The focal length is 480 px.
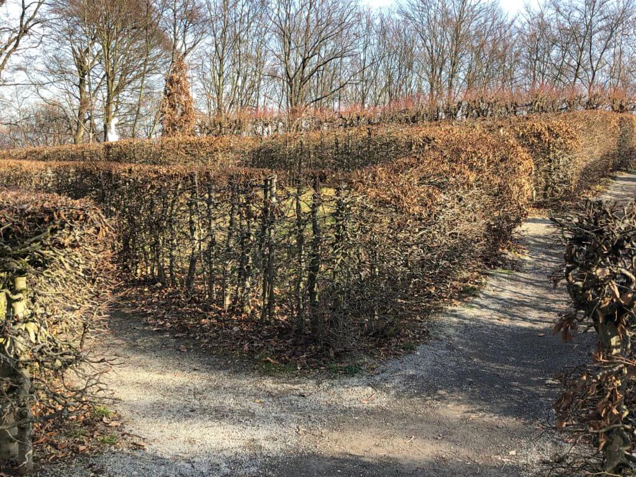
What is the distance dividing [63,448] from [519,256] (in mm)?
7873

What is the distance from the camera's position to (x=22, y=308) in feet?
11.3

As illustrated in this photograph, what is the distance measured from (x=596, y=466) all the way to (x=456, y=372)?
8.08ft

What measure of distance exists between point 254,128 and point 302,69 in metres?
9.70

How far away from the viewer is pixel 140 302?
7418 millimetres

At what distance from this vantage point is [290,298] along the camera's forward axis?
5.71m

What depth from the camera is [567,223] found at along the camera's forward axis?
274 centimetres

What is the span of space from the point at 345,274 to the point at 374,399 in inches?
53.1

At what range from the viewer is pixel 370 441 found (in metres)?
4.01

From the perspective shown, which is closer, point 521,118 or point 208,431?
point 208,431

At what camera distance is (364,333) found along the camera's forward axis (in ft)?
19.0

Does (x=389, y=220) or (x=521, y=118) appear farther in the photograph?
(x=521, y=118)

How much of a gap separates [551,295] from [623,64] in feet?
98.4

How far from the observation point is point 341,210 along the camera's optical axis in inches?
206

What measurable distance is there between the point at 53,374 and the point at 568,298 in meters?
6.86

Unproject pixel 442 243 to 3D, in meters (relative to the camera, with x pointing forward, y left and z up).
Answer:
(6.49, -1.70, -0.06)

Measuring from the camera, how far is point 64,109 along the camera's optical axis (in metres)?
26.3

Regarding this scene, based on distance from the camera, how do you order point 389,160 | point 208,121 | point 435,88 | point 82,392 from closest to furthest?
point 82,392
point 389,160
point 208,121
point 435,88

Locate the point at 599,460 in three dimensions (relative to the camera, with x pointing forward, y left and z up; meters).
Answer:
(2.80, -1.65, -1.30)

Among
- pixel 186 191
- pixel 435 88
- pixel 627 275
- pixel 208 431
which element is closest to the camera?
pixel 627 275

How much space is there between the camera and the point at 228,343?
235 inches

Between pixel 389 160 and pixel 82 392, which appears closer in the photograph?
pixel 82 392

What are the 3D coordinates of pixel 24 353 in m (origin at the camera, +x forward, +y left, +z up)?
(3.34, 2.05, -0.80)
